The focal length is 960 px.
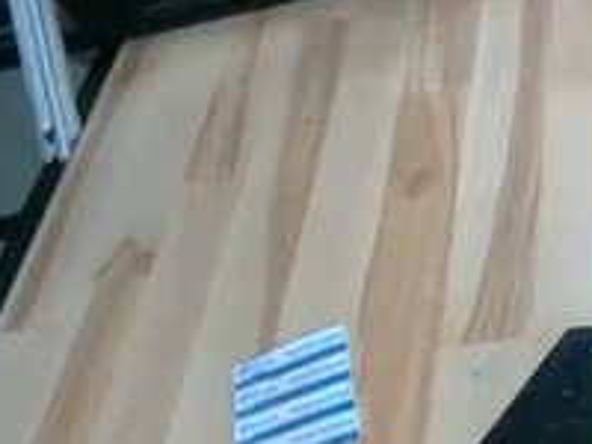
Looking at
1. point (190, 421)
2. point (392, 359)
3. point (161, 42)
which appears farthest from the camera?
point (161, 42)

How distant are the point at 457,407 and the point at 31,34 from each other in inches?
16.21

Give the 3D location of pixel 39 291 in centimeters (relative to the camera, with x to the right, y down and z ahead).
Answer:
(-13.9, 3.9, 59.8)

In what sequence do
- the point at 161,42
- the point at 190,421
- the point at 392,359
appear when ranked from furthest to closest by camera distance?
the point at 161,42
the point at 190,421
the point at 392,359

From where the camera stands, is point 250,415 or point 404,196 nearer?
point 250,415

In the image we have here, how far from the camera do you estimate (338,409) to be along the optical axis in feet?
1.45

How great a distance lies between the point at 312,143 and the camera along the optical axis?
566mm

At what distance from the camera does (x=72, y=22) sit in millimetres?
721

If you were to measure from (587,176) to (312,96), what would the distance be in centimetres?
19.9

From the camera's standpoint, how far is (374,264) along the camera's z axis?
1.590 ft

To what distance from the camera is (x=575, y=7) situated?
53.3 centimetres

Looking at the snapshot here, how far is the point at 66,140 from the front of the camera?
0.68 metres

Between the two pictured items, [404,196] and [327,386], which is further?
[404,196]

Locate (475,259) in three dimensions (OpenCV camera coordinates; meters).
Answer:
(0.086, 0.018, 0.456)

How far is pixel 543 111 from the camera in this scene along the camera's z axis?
1.621ft

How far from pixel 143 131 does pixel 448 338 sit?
29.4 cm

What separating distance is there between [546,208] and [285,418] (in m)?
0.15

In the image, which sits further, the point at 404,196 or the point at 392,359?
the point at 404,196

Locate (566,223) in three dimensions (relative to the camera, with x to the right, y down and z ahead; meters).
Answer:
(0.127, 0.001, 0.441)

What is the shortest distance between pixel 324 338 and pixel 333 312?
15mm

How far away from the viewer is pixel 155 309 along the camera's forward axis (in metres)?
0.54

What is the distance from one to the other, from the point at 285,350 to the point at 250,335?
2.5cm

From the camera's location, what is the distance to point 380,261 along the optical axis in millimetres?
485
